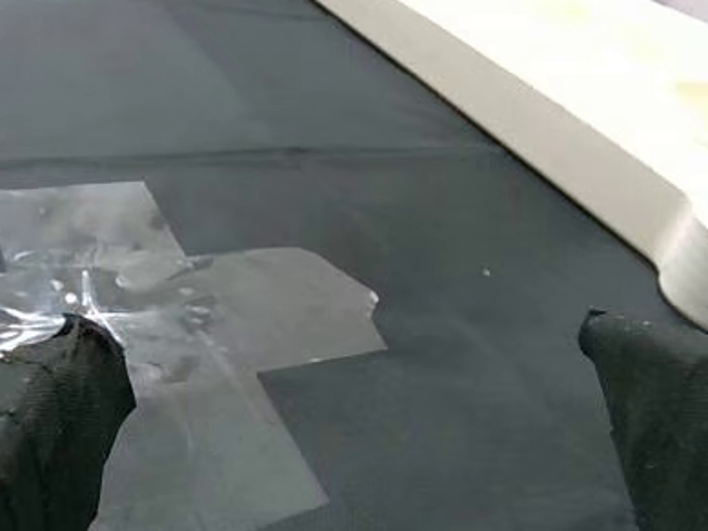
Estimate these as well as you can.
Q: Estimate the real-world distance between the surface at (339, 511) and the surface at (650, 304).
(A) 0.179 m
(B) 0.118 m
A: (A) 0.179 m
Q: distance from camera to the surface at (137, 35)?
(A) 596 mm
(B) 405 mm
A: (B) 405 mm
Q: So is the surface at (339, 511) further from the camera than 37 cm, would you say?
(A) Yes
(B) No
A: (B) No
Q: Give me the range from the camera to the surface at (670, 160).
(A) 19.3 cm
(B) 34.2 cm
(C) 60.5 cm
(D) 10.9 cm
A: (B) 34.2 cm
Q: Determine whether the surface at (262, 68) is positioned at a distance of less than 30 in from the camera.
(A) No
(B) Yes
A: (B) Yes
